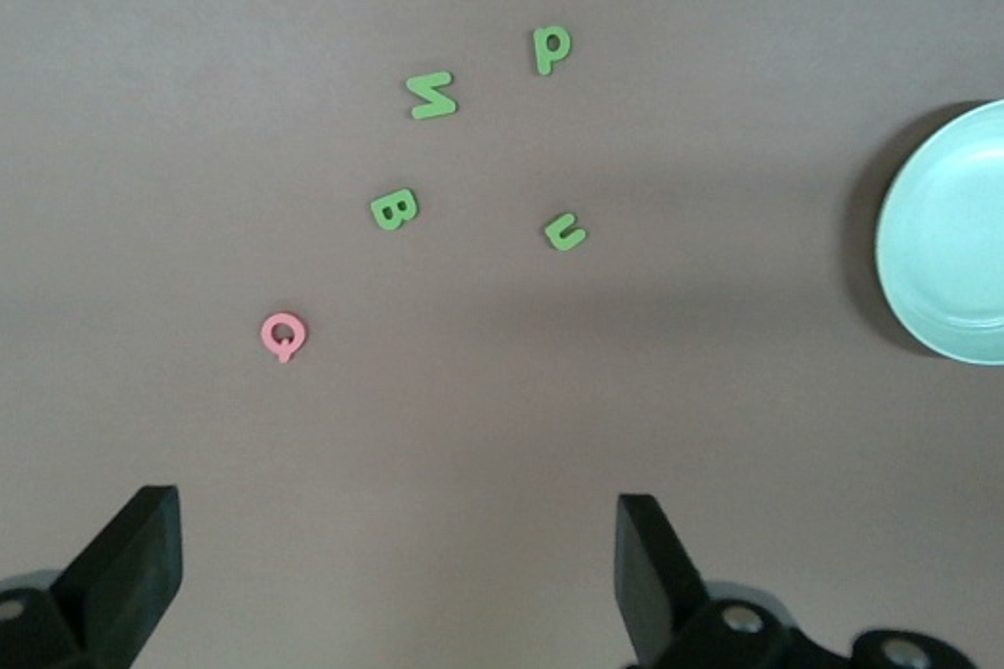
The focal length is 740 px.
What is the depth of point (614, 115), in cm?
54.4
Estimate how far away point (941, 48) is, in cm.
53.5
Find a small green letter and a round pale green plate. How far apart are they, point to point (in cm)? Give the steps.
Small green letter: pixel (551, 41), depth ≈ 53.3 cm
Round pale green plate: pixel (964, 222), depth ≈ 55.3 cm
Difference across the image ≈ 34.0 cm
Depth difference = 55.3 − 53.3 = 2.0 cm
Distance = √(difference across the image² + depth difference²) = √(34.0² + 2.0²) = 34.1 cm
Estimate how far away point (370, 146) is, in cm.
54.8
